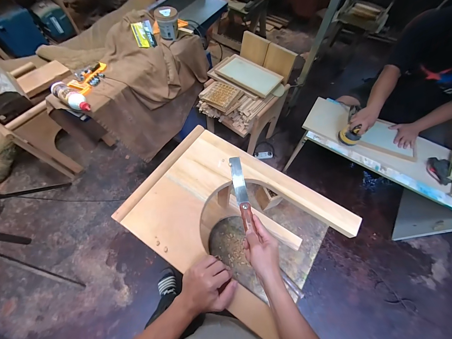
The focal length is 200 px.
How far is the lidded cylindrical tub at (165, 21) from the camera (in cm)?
112.3
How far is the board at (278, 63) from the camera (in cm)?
130.9
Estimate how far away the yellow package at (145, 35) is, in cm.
110.2
